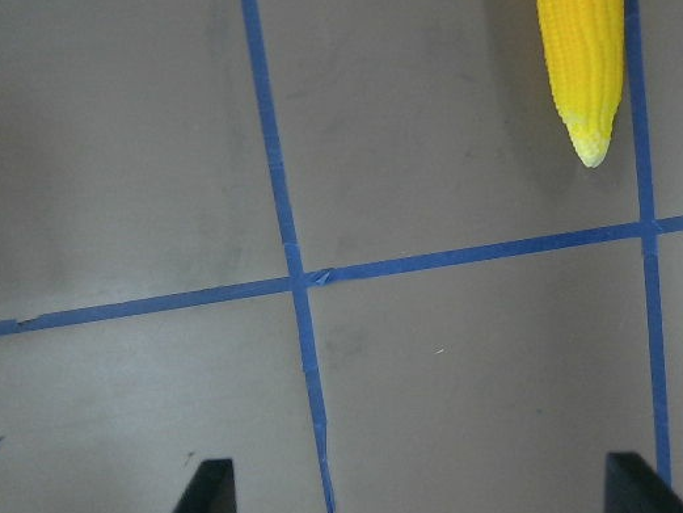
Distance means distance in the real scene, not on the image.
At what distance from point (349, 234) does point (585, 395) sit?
201mm

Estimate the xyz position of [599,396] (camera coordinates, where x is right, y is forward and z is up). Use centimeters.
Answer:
(18.1, 42.0, -9.9)

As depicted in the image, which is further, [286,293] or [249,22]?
[286,293]

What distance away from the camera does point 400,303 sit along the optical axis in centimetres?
41.1

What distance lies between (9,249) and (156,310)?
0.10m

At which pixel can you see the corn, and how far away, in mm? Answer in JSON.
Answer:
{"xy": [580, 40], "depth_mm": 342}

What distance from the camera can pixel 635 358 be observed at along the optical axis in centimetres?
41.5

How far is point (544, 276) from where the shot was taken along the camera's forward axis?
0.41 m

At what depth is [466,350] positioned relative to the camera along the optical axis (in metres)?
0.42

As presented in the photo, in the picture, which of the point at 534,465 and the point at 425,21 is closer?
the point at 425,21

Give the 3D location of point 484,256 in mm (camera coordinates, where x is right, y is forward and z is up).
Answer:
(96, 404, 0)

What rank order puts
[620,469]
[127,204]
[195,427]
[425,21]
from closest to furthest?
[620,469]
[425,21]
[127,204]
[195,427]

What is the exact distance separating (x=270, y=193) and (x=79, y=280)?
140 mm

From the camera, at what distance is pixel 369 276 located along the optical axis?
0.41 meters

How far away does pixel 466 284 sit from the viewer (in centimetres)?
40.8

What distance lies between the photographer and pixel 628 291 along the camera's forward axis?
0.41m

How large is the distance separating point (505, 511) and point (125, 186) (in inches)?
13.68

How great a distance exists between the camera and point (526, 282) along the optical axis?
16.02 inches
